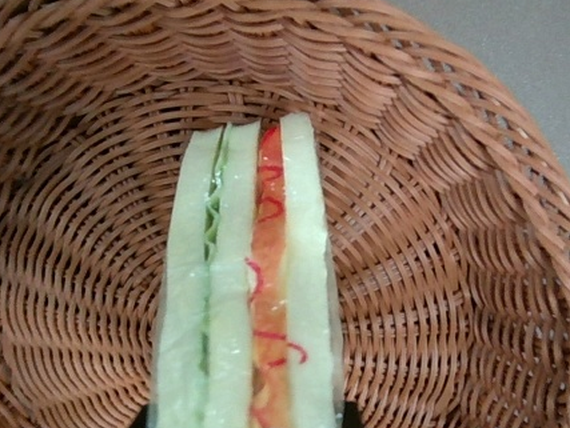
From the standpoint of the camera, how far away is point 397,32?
0.509ft

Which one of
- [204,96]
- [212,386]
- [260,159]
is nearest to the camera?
[212,386]

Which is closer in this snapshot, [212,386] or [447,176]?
[212,386]

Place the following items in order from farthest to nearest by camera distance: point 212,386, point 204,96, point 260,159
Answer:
point 204,96, point 260,159, point 212,386

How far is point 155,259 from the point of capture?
0.226m

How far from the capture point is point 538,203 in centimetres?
15.8

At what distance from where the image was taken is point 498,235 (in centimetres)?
18.6

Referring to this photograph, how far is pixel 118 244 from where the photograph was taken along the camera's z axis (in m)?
0.226

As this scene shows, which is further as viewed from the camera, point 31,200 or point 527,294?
point 31,200

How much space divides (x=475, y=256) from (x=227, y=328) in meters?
0.109

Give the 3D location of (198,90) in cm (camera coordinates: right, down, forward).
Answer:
(-3.4, -4.9, 20.9)

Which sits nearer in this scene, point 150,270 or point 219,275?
point 219,275

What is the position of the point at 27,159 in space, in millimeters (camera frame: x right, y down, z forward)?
(-105, -22, 219)

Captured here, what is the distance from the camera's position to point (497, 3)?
20.0 centimetres

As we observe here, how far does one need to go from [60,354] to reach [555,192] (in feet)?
0.720

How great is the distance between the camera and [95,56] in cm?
18.7

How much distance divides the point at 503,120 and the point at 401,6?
0.073m

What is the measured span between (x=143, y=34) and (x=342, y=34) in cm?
7.0

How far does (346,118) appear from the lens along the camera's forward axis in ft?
0.670

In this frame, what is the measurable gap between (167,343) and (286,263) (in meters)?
0.042

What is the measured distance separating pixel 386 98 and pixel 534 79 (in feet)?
0.242

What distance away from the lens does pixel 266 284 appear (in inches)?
6.17

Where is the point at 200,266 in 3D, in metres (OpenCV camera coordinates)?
(-0.026, 0.016, 0.162)
